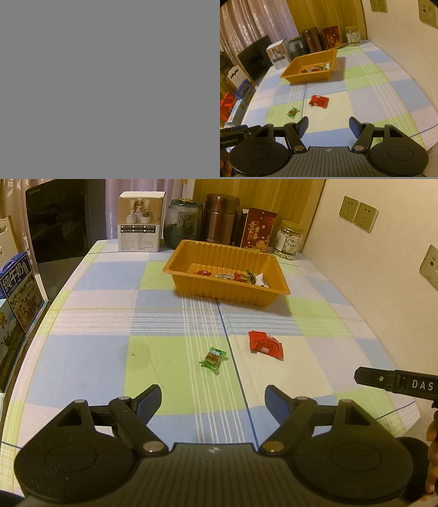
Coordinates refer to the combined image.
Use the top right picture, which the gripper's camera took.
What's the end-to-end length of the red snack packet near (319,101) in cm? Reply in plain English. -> Estimated 6.1 centimeters.
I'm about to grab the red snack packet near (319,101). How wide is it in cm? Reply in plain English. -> Looks like 3.7 centimeters.
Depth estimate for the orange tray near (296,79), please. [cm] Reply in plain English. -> Approximately 46.7 centimeters.
